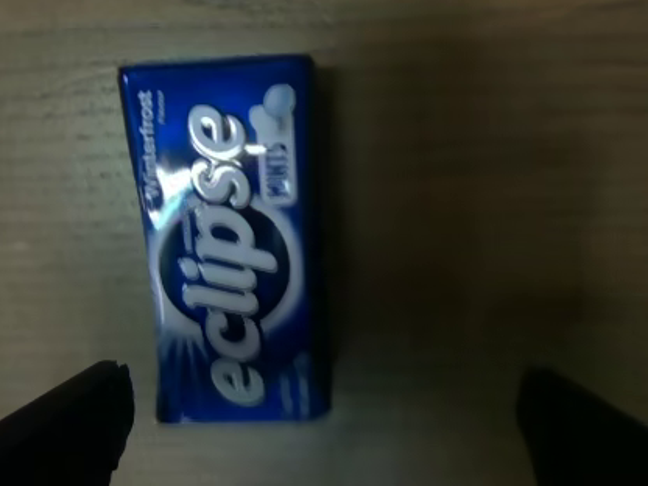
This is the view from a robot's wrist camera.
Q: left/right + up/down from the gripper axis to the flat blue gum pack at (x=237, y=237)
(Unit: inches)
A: left: 0.8 inches / up: 0.8 inches
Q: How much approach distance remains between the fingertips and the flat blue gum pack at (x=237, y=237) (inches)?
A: about 0.6 inches
